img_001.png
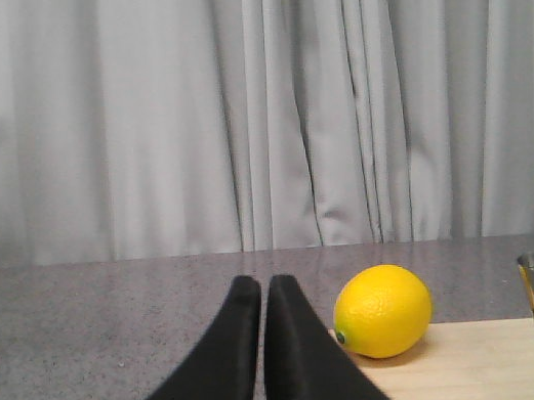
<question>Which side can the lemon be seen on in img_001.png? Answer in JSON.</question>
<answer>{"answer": "right"}</answer>
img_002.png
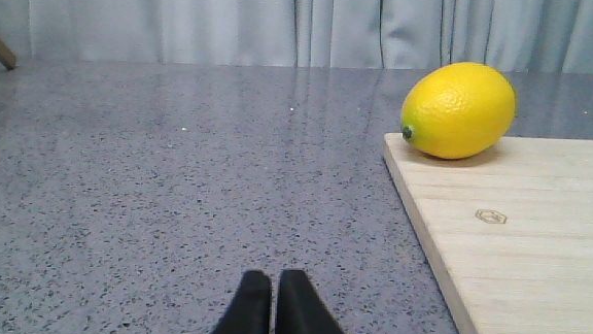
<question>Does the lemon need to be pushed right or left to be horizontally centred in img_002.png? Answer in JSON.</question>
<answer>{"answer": "left"}</answer>
